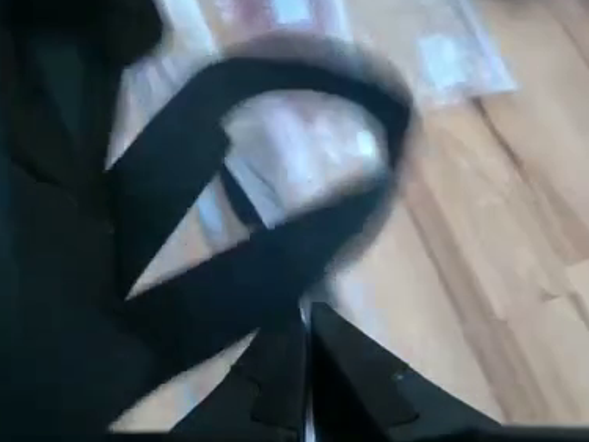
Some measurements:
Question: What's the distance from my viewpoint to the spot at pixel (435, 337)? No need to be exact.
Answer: 10 inches

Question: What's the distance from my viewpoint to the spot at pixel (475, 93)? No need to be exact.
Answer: 13 inches

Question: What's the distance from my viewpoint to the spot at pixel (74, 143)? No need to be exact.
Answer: 3 inches

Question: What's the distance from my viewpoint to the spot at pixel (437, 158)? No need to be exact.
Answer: 12 inches

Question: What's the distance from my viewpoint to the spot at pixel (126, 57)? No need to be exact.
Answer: 4 inches

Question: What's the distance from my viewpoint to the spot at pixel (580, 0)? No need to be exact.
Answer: 14 inches

